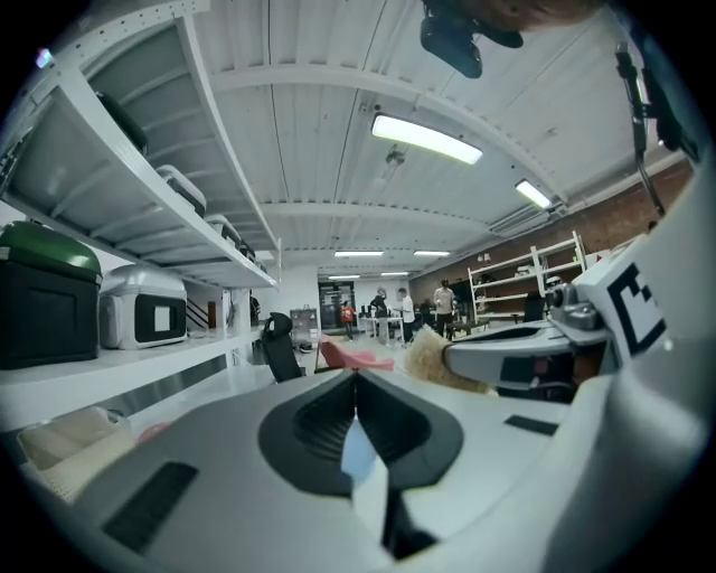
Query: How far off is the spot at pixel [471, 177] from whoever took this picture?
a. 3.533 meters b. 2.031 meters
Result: b.
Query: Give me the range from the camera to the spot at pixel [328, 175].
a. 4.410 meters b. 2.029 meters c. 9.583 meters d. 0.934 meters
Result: b.
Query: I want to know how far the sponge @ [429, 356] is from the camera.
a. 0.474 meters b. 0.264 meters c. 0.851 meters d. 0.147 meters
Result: d.
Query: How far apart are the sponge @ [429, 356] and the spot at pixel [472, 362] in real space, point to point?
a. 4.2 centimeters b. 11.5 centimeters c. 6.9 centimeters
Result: a.
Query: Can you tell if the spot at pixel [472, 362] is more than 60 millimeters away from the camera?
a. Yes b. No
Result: a.
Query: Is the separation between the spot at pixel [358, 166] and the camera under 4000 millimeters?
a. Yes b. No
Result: a.
